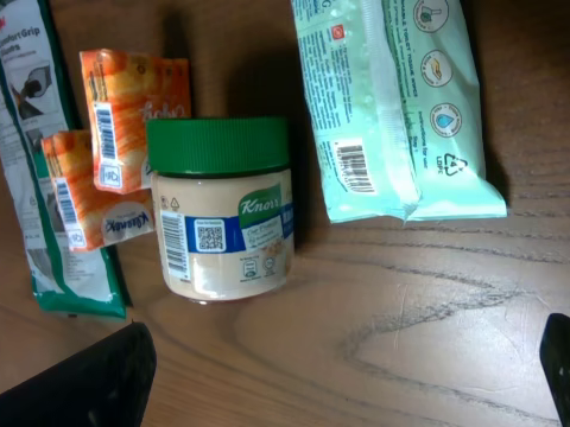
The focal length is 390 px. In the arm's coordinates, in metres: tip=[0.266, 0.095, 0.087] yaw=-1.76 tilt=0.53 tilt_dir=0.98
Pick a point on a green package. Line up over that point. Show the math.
Green package: pixel (8, 25)
Spot straight below the gripper: (442, 242)
Error right in the image ≈ -0.339 m
Error up in the image ≈ 0.128 m
Image right, in the arm's axes = (cos(yaw), sin(yaw)) = (cos(-1.76), sin(-1.76)) = (-0.188, -0.982)
Image up, in the arm's axes = (-sin(yaw), cos(yaw)) = (0.982, -0.188)
Move = error right * image right + error up * image up = -0.339 * (-0.188, -0.982) + 0.128 * (0.982, -0.188) = (0.189, 0.309) m
Target = tip + move = (0.266, 0.095) + (0.189, 0.309) = (0.455, 0.404) m
Distance to move = sqrt(0.189^2 + 0.309^2) = 0.362 m
Lined up already (within 0.02 m)? 0.362 >= 0.02, so no
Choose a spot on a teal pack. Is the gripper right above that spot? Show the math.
Teal pack: pixel (392, 88)
Spot straight below the gripper: (442, 242)
Error right in the image ≈ -0.017 m
Error up in the image ≈ 0.069 m
Image right, in the arm's axes = (cos(yaw), sin(yaw)) = (cos(-1.76), sin(-1.76)) = (-0.188, -0.982)
Image up, in the arm's axes = (-sin(yaw), cos(yaw)) = (0.982, -0.188)
Move = error right * image right + error up * image up = -0.017 * (-0.188, -0.982) + 0.069 * (0.982, -0.188) = (0.071, 0.004) m
Target = tip + move = (0.266, 0.095) + (0.071, 0.004) = (0.337, 0.099) m
Distance to move = sqrt(0.071^2 + 0.004^2) = 0.071 m
Lined up (within 0.02 m)? 0.071 >= 0.02, so no
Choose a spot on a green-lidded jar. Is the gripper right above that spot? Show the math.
Green-lidded jar: pixel (220, 159)
Spot straight below the gripper: (442, 242)
Error right in the image ≈ -0.080 m
Error up in the image ≈ 0.041 m
Image right, in the arm's axes = (cos(yaw), sin(yaw)) = (cos(-1.76), sin(-1.76)) = (-0.188, -0.982)
Image up, in the arm's axes = (-sin(yaw), cos(yaw)) = (0.982, -0.188)
Move = error right * image right + error up * image up = -0.080 * (-0.188, -0.982) + 0.041 * (0.982, -0.188) = (0.055, 0.071) m
Target = tip + move = (0.266, 0.095) + (0.055, 0.071) = (0.321, 0.166) m
Distance to move = sqrt(0.055^2 + 0.071^2) = 0.090 m
Lined up (within 0.02 m)? 0.090 >= 0.02, so no
